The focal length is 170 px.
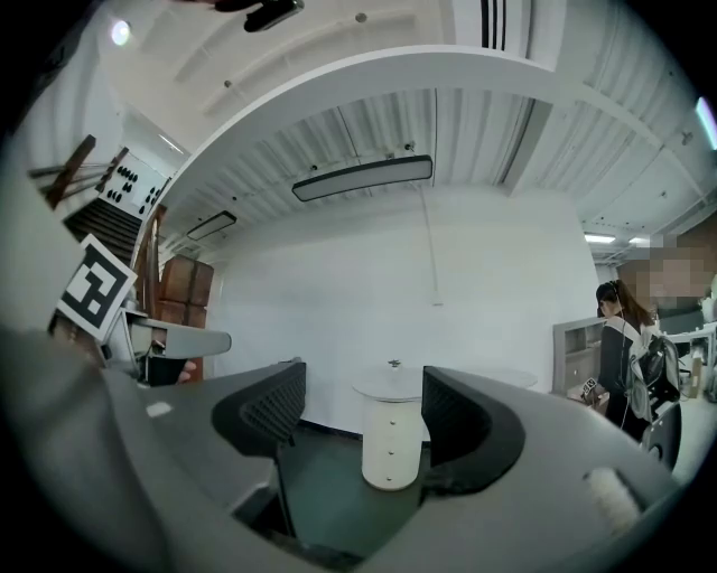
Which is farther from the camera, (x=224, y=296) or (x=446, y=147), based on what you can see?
(x=224, y=296)

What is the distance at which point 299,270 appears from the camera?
183.7cm

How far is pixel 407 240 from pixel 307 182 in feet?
3.442

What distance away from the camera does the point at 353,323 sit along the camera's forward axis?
151.1 cm

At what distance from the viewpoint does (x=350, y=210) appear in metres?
1.883

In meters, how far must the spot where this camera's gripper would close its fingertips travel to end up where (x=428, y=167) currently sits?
1.404

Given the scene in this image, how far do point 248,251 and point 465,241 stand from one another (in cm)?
280.3

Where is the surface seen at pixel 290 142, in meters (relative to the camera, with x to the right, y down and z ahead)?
(-0.636, -1.218, 1.157)

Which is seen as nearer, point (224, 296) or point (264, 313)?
point (264, 313)

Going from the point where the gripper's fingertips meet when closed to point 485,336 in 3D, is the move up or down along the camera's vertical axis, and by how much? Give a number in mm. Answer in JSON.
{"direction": "down", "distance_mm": 407}

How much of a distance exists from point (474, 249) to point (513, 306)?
0.629 m

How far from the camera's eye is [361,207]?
1.853 meters

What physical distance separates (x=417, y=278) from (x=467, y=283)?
0.454 meters

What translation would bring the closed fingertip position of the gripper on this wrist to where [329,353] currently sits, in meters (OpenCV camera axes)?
(-0.307, 0.623, 1.384)

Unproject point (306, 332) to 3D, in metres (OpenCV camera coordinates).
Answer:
(-0.574, 0.522, 1.606)

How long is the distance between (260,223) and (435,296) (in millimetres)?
2625

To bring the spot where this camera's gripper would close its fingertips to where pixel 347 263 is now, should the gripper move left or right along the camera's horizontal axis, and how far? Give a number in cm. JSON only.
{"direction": "left", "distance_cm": 15.0}

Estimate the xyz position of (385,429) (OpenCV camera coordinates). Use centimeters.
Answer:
(12.4, 81.5, 74.4)

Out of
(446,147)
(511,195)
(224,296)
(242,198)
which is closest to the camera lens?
(446,147)

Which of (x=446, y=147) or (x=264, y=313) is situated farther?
(x=264, y=313)

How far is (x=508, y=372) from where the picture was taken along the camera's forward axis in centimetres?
104.4

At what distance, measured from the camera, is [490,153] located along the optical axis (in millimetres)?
1135

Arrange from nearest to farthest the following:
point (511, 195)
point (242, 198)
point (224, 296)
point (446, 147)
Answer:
point (446, 147), point (511, 195), point (242, 198), point (224, 296)

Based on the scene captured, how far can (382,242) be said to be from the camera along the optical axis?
1659mm

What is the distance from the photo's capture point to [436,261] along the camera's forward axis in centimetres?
146.7

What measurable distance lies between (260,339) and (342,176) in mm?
1915

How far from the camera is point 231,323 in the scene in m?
1.934
